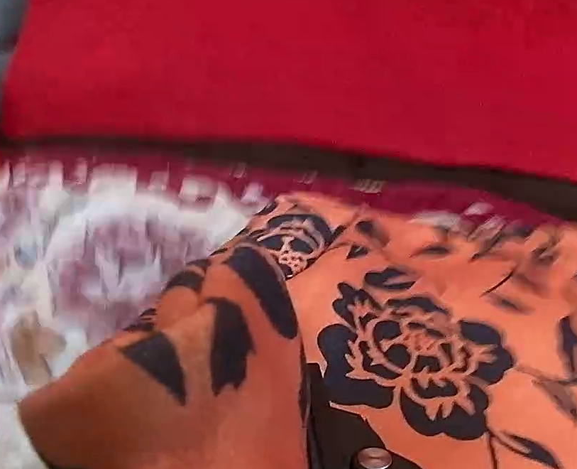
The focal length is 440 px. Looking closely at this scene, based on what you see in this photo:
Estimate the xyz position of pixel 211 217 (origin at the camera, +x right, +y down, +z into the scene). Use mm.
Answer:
(-70, -15, 393)

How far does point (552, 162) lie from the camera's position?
364mm

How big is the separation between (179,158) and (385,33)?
25.7 centimetres

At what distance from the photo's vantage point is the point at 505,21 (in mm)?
355

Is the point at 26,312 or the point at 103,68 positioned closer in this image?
the point at 26,312

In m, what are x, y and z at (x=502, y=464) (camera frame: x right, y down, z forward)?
(0.091, 0.093, 0.147)

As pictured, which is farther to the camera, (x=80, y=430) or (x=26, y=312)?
(x=26, y=312)

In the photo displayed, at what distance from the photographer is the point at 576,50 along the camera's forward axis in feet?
1.105

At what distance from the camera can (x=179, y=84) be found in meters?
0.451

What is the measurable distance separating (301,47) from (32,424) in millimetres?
427

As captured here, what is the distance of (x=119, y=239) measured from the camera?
0.353m

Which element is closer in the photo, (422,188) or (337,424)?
(337,424)

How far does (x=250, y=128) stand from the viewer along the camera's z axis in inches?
17.44

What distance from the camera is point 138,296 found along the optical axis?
31.7 centimetres

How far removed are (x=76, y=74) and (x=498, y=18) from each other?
1.587ft

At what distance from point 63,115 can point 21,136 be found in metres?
0.088

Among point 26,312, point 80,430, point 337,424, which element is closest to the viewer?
point 80,430

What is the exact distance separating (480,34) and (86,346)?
436mm

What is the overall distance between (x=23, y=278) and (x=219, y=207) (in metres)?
0.190

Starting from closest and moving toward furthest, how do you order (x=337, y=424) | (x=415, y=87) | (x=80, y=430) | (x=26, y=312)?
(x=80, y=430) < (x=337, y=424) < (x=26, y=312) < (x=415, y=87)

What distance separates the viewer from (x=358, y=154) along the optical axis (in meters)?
0.427

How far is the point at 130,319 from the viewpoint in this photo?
30.2 centimetres

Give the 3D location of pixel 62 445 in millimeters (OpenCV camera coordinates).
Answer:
(-31, 29, 49)
